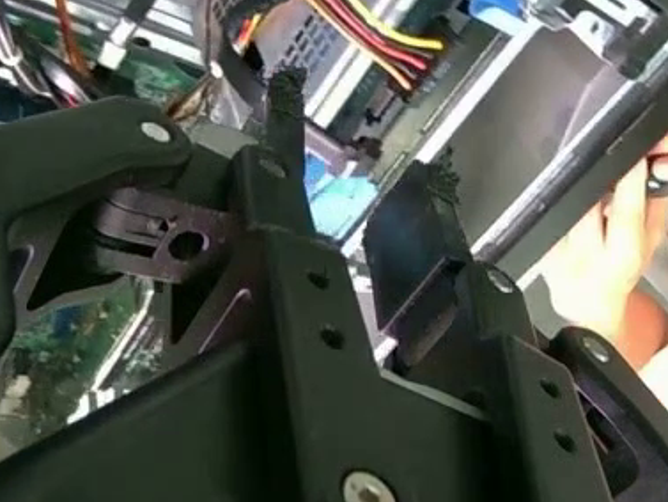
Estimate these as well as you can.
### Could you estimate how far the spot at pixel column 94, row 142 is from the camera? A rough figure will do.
Estimated at 10 cm.

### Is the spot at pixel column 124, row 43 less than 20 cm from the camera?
no

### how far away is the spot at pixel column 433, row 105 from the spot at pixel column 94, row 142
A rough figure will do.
My estimate is 15 cm.

